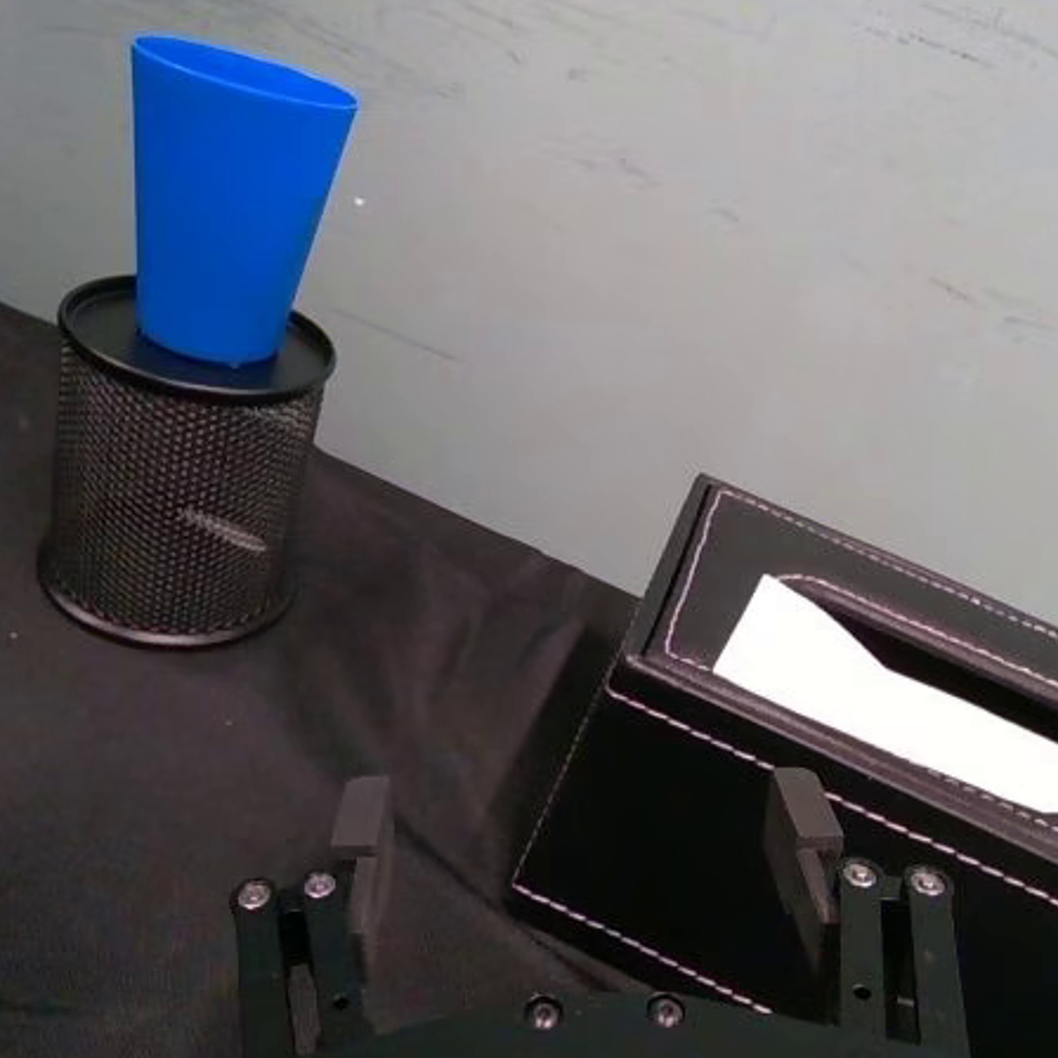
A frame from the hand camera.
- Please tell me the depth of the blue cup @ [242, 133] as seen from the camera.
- 24.2 centimetres.
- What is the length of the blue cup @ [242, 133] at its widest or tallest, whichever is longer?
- 9.5 centimetres.
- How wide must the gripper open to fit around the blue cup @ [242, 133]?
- 5.0 centimetres.
